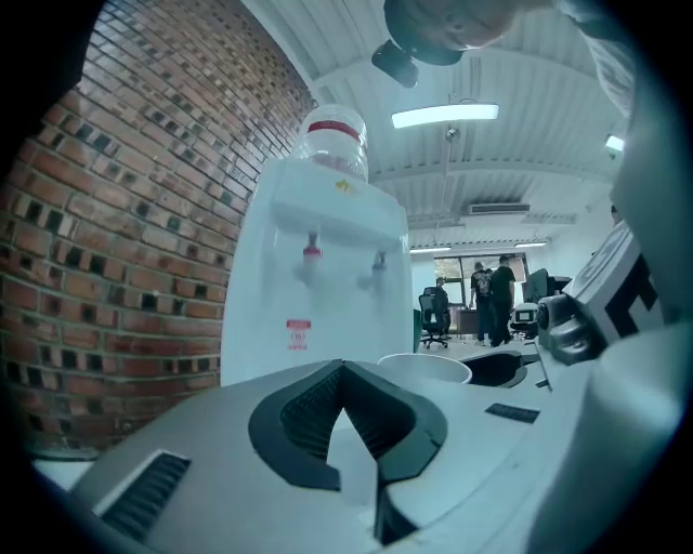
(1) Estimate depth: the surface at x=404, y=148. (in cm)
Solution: about 197.4 cm
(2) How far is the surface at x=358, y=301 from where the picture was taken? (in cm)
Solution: about 26.4 cm
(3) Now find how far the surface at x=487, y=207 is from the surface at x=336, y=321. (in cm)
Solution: about 391.6 cm
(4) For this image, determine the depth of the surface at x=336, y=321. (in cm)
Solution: about 23.9 cm
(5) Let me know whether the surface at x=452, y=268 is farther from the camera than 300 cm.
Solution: yes
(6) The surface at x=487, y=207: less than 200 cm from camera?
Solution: no
